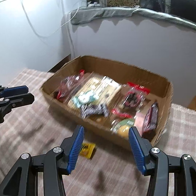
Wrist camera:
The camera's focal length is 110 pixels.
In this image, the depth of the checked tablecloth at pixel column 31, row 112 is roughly 27 centimetres.
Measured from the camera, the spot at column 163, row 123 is 15 centimetres away.
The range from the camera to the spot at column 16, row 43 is 39 centimetres.
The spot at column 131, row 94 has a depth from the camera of 22 centimetres.
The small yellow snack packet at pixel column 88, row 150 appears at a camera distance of 18 centimetres.
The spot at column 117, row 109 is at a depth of 22 centimetres.
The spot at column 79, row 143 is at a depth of 10 centimetres.
